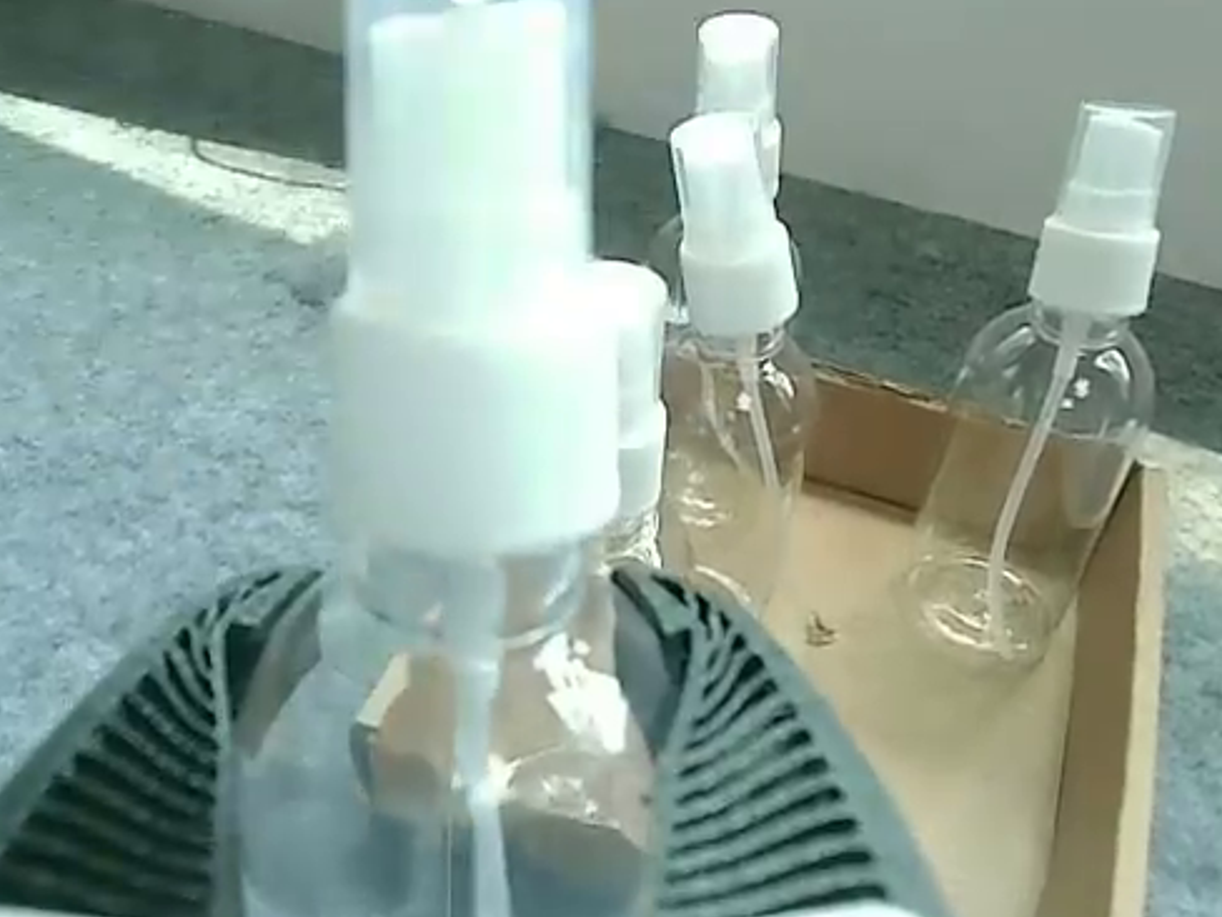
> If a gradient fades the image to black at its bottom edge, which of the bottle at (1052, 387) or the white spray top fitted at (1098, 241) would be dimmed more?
the bottle
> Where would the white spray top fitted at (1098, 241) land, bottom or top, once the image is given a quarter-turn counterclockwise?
top
